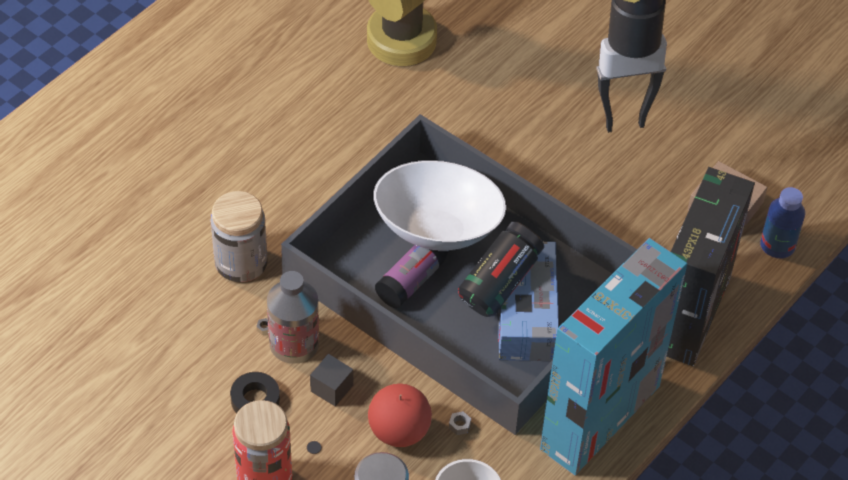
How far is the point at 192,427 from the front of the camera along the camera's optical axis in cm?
258.7

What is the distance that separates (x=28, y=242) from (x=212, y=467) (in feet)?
1.48

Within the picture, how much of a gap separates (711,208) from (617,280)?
226 millimetres

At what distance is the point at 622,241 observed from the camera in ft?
8.84

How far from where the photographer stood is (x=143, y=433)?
2.58 meters

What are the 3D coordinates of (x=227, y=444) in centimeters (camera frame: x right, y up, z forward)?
(-25.4, -26.5, 257.3)

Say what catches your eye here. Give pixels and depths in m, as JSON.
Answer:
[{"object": "jar", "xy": [501, 269], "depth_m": 2.628}]

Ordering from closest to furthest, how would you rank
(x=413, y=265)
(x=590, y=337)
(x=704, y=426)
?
(x=590, y=337)
(x=413, y=265)
(x=704, y=426)

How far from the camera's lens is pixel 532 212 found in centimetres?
278.3

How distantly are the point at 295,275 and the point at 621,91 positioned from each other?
66.3cm

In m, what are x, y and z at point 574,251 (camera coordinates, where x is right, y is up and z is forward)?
(0.210, -0.016, 2.773)

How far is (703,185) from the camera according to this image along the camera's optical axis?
2582 millimetres

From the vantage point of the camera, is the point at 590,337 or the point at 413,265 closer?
the point at 590,337

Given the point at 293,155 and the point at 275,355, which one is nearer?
the point at 275,355

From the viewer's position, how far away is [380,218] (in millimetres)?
2798

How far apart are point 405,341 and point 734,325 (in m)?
0.46

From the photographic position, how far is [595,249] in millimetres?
2740

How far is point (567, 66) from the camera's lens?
2985 mm
